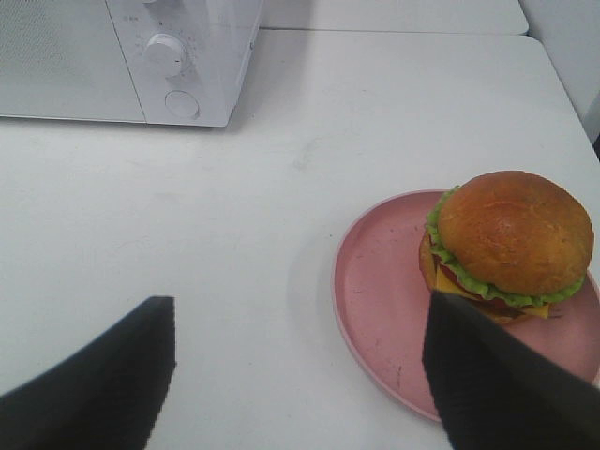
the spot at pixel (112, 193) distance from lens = 19.0 inches.
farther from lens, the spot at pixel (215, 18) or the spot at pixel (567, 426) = The spot at pixel (215, 18).
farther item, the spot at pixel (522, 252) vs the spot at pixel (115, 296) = The spot at pixel (115, 296).
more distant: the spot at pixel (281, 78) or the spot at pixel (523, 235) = The spot at pixel (281, 78).
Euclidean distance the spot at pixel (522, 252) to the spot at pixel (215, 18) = 13.3 inches.
